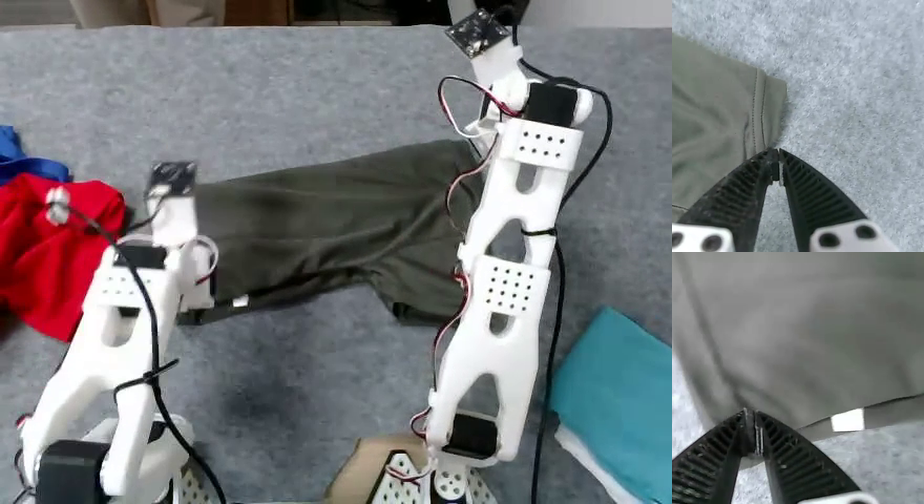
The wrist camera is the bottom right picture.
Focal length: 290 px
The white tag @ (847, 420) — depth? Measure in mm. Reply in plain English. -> In camera coordinates, the white tag @ (847, 420) has a depth of 148 mm.
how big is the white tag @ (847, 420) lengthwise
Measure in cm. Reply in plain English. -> The span of the white tag @ (847, 420) along its longest direction is 1.7 cm.
